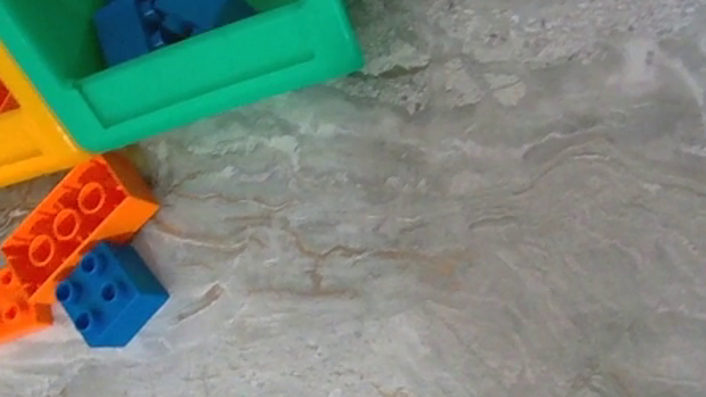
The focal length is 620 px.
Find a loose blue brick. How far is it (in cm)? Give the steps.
Location: (111, 292)
Edge pixels: (73, 323), (147, 266)
Size in pixels = sqrt((147 - 73)^2 + (323 - 266)^2) = 93 px
True size: about 3.6 cm
Distance = focal length * true size / size in pixels = 620 * 3.6 / 93 = 24.0 cm
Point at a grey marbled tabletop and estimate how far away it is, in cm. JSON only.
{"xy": [594, 253], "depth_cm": 21.1}
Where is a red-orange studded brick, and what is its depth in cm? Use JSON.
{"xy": [78, 223], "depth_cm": 25.5}
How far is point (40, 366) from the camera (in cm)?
27.7
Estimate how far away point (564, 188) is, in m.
0.218
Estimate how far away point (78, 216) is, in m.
0.257
